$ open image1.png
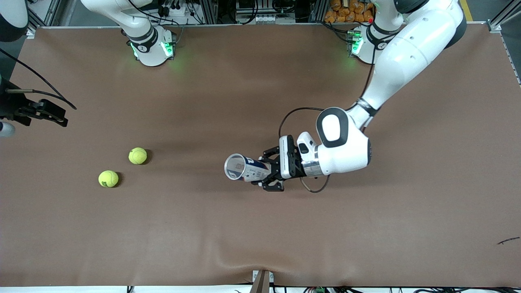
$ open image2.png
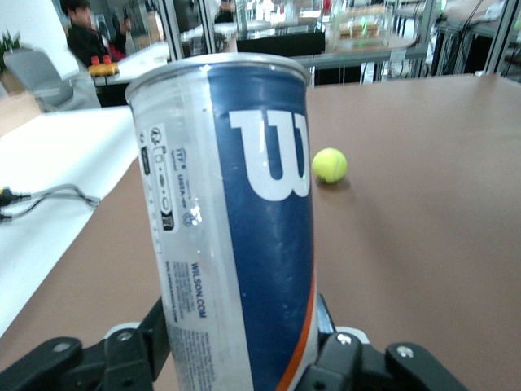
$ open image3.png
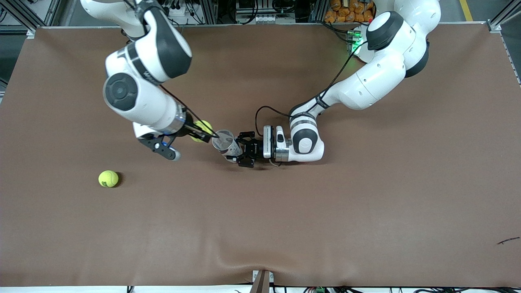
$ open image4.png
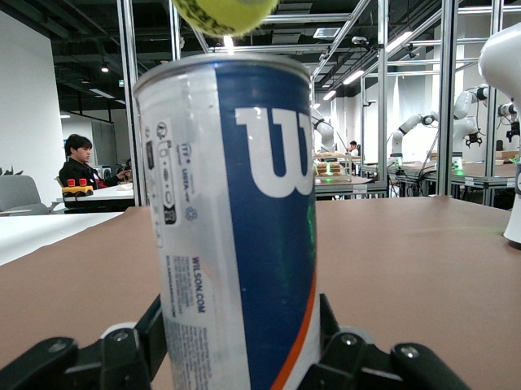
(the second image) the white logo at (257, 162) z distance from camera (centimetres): 10.4
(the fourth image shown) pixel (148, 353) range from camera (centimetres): 12.0
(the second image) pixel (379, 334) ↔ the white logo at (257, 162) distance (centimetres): 34.8
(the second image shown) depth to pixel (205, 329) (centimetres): 10.7
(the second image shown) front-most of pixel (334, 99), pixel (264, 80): pixel (264, 80)
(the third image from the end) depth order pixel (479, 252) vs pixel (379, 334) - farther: pixel (479, 252)
